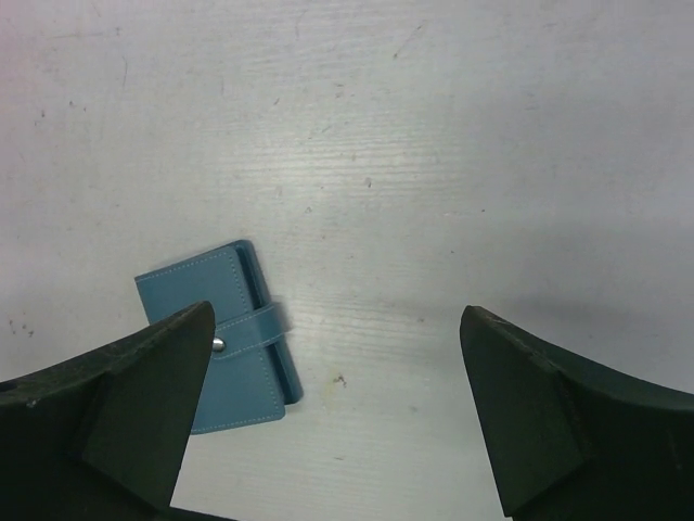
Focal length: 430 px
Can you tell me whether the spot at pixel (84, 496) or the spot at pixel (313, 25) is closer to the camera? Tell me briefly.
The spot at pixel (84, 496) is nearer the lens.
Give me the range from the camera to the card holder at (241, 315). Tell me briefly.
It's roughly 24.4 centimetres from the lens.
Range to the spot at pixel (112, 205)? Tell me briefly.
Close to 27.7 centimetres.
